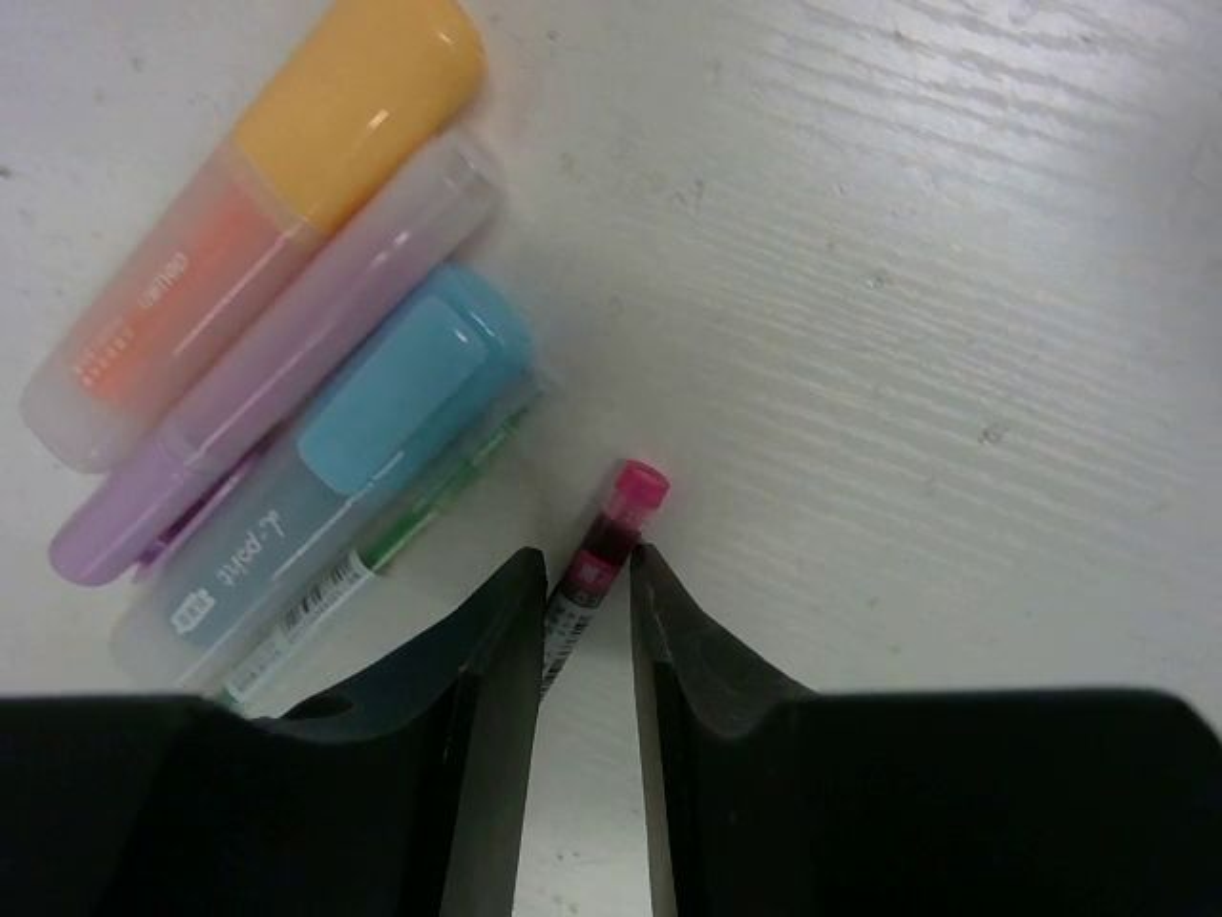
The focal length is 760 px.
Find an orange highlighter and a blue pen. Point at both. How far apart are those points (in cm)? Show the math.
Orange highlighter: at (384, 71), depth ≈ 11.3 cm
Blue pen: at (451, 348), depth ≈ 12.7 cm
Difference in the image plane ≈ 4.1 cm
Depth difference = 12.7 - 11.3 = 1.4 cm
Distance = √(difference in the image plane² + depth difference²) = √(4.1² + 1.4²) = 4.3 cm
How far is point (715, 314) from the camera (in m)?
0.132
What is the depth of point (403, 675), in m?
0.083
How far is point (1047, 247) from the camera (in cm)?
12.1
